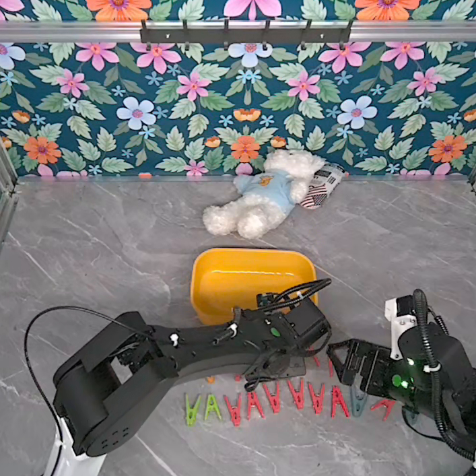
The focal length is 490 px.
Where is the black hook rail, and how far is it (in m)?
(184, 34), 0.937 m
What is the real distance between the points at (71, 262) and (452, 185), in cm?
93.0
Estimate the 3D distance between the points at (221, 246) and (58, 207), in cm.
41.6
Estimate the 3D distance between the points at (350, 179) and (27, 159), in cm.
80.8
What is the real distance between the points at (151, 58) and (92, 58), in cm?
11.9
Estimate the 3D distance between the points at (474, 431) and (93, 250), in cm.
80.3
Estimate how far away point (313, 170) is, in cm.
113.4
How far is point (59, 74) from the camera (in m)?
1.04
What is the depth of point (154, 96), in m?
1.09
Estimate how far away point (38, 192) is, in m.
1.22
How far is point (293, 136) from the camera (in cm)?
116.9
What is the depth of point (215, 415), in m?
0.86
